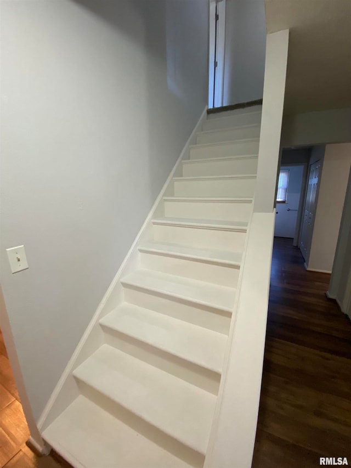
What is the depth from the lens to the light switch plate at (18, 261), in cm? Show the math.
Edge pixels: (14, 247), (20, 271)
True size across the line of sight ~ 11.9 cm
Size in the image = sqrt((20 - 14)**2 + (271 - 247)**2) = 25 px
Focal length ~ 210 px
Distance from the camera = focal length * true size / size in the image = 210 * 11.9 / 25 = 100.0 cm
